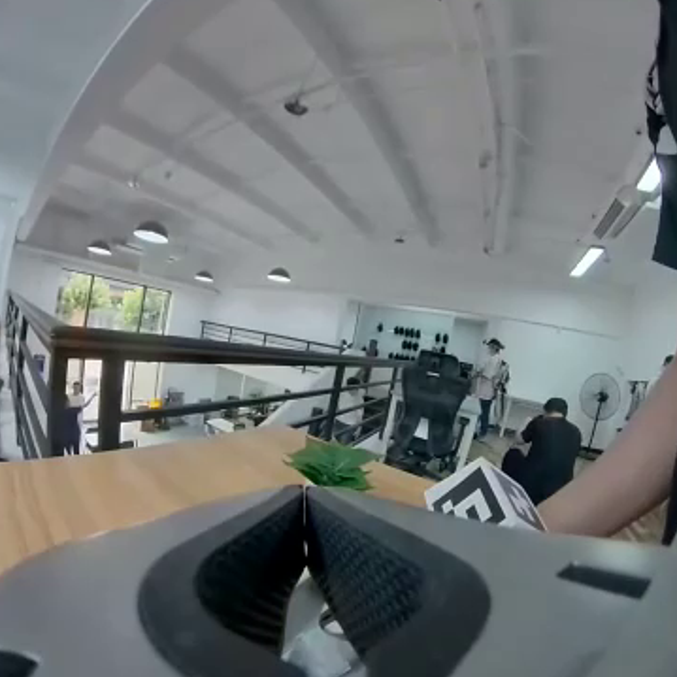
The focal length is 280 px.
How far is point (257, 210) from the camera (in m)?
5.657
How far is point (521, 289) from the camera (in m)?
4.872
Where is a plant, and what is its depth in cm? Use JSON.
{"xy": [329, 464], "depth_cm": 49.9}
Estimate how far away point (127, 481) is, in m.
0.488
